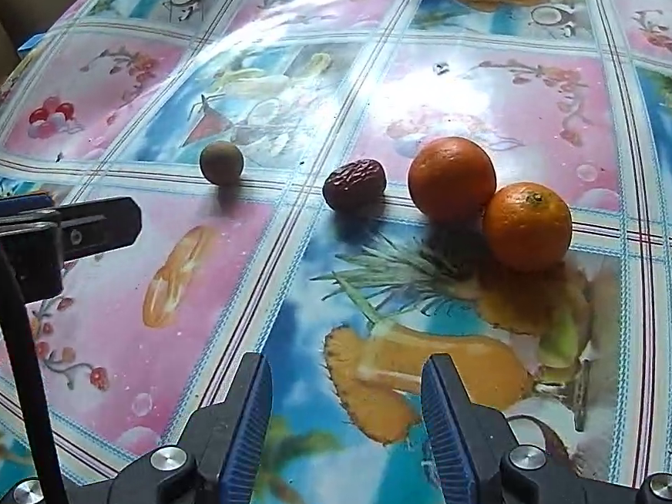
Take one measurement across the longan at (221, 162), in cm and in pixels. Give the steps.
Real size ≈ 2.3 cm
Opposite edges: (221, 140), (221, 187)
Size in the image = 187 - 140 = 47 px
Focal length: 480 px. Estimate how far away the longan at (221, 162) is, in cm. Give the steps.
Depth = focal length × real size / size in the image = 480 × 2.3 / 47 = 23.5 cm
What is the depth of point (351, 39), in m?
0.30
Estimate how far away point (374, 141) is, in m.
0.23
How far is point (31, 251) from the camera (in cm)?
10.3
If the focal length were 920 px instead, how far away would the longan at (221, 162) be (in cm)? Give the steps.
Depth = focal length × real size / size in the image = 920 × 2.3 / 47 = 45.0 cm
